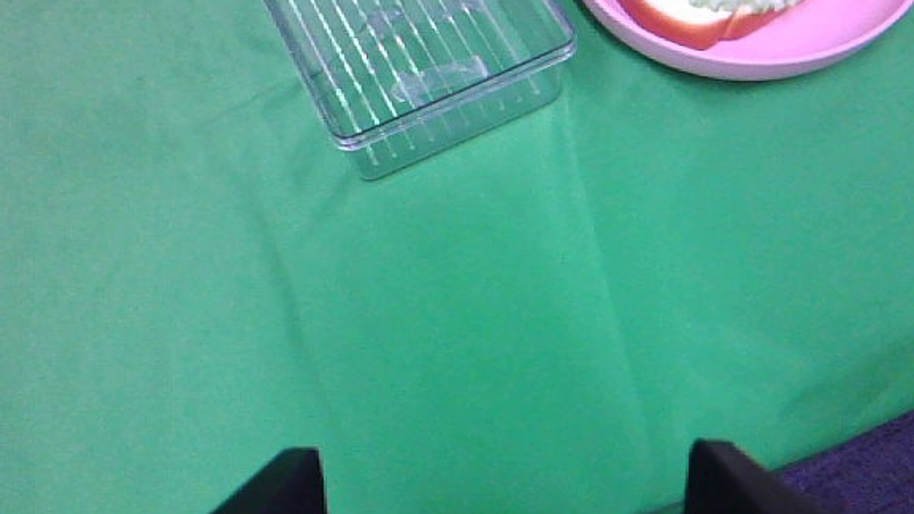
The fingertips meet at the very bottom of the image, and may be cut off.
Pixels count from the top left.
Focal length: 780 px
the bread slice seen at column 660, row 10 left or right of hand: right
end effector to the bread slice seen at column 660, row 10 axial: 358 millimeters
